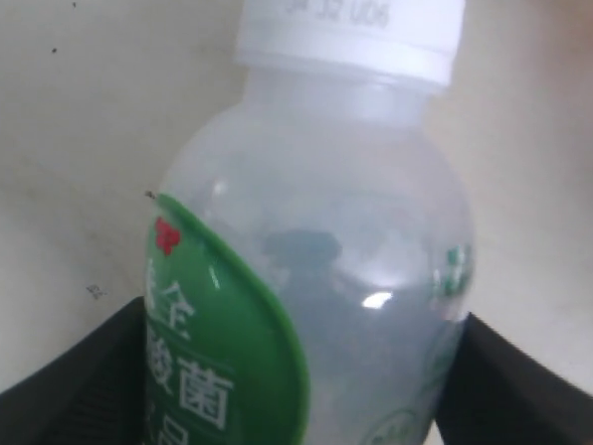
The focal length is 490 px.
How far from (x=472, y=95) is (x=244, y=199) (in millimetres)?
74

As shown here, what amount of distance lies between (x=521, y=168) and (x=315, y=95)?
66mm

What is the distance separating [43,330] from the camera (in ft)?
0.487

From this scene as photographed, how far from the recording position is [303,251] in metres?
0.079

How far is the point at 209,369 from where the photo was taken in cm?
8.0

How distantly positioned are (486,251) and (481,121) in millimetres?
34

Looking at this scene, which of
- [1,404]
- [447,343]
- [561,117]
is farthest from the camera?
[561,117]

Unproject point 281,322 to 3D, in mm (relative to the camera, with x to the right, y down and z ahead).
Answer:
(-2, 15, 77)

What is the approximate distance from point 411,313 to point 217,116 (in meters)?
0.072

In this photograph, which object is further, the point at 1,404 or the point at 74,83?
the point at 74,83

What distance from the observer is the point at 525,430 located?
0.077 m

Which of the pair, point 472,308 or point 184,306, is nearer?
point 184,306

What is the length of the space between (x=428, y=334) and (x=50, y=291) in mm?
109

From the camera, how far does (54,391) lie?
0.078 metres

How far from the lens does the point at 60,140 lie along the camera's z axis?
0.442 feet

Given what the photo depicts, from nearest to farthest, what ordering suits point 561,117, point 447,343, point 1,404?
point 1,404 < point 447,343 < point 561,117

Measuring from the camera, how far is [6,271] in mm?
145

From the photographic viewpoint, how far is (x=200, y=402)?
82mm

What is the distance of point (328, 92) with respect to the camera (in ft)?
0.301

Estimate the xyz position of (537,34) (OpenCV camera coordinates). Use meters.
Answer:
(0.059, -0.046, 0.120)

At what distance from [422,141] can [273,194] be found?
0.051m

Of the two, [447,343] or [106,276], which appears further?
[106,276]

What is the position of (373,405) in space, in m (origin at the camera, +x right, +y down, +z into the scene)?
(0.013, 0.031, 0.087)
